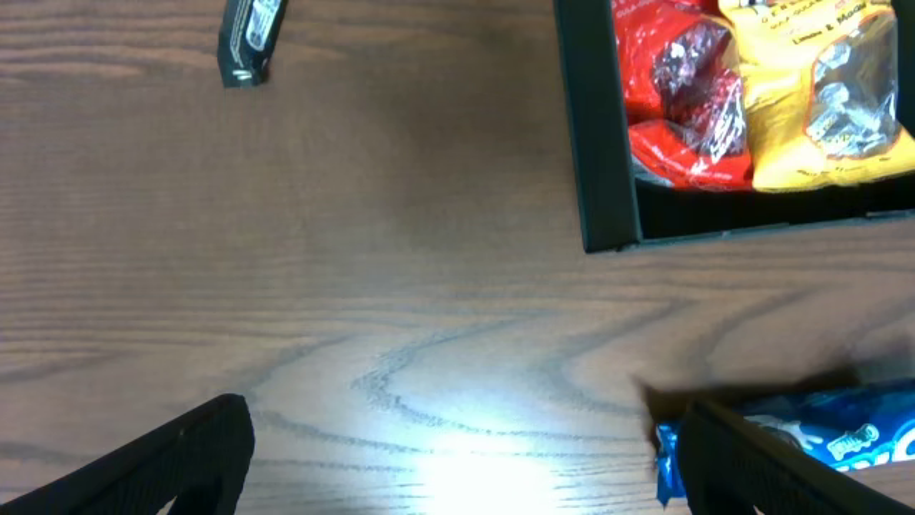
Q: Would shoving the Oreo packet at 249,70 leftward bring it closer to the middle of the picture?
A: no
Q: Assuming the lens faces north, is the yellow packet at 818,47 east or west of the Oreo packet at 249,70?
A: east
